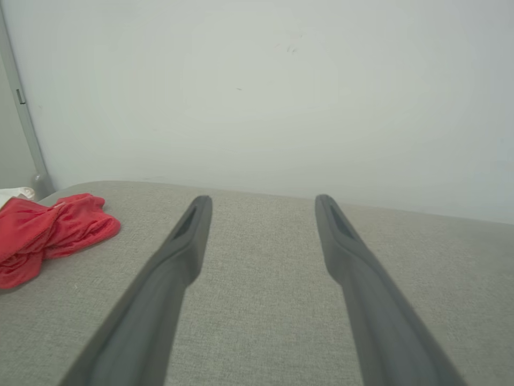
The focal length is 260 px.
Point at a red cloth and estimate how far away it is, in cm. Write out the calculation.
Location: (35, 232)
Edge pixels: (0, 209), (35, 275)
Apparent span = sqrt((35 - 0)**2 + (275 - 209)**2) = 75 px
Physical span ~ 7.8 cm
Distance = focal length * physical span / apparent span = 260 * 7.8 / 75 = 27.0 cm
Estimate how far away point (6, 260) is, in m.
0.249
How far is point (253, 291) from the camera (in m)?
0.276
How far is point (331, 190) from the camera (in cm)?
68.2
